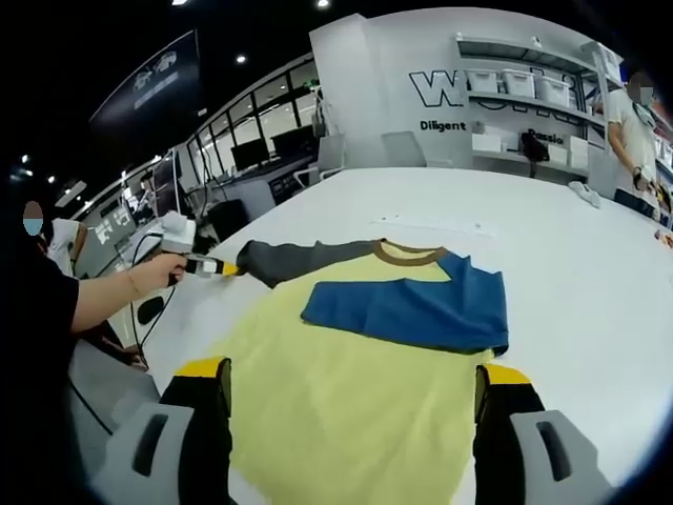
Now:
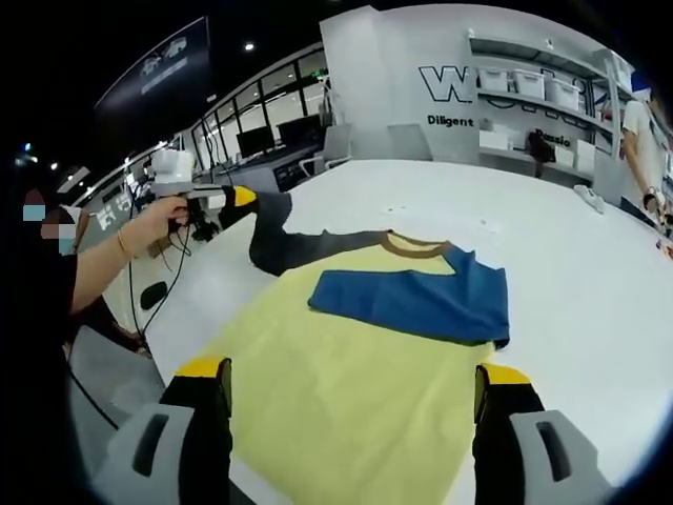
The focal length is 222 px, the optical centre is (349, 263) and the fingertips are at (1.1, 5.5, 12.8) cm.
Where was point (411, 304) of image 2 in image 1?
[405, 314]
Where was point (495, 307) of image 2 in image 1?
[493, 313]
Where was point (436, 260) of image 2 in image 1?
[431, 267]
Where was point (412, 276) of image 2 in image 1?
[406, 284]
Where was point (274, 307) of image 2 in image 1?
[268, 321]
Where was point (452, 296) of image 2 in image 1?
[448, 303]
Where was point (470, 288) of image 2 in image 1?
[466, 295]
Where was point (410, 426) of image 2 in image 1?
[409, 436]
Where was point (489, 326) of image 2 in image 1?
[487, 333]
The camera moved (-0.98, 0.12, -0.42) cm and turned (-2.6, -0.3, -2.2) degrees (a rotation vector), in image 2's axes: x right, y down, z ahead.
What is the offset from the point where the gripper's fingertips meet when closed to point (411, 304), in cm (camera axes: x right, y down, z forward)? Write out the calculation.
Same point in image 1: (405, 314)
Lens distortion: small
Corrected for the turn = (405, 314) rotated by (2.6, 0.3, 2.2) degrees = (404, 306)
Disparity in x = 404 - 411 = -7 px, too small to triangulate
Depth by eye: about 28.3 cm
Right of the camera: about 8.2 cm
Down from the camera: about 5.5 cm
From the fingertips = (right, down, depth) - fingertips = (8.2, 5.5, 28.3) - (1.1, 5.5, 12.8) = (7.1, 0.0, 15.5) cm
Would the fingertips close on that exact spot? no
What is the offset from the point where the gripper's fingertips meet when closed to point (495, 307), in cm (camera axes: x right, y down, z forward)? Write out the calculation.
Same point in image 1: (493, 313)
Lens distortion: too large to triangulate
Depth by eye: about 24.2 cm
Right of the camera: about 19.3 cm
Down from the camera: about 5.9 cm
From the fingertips = (right, down, depth) - fingertips = (19.3, 5.9, 24.2) - (1.1, 5.5, 12.8) = (18.2, 0.4, 11.4) cm
Would the fingertips close on that exact spot? no
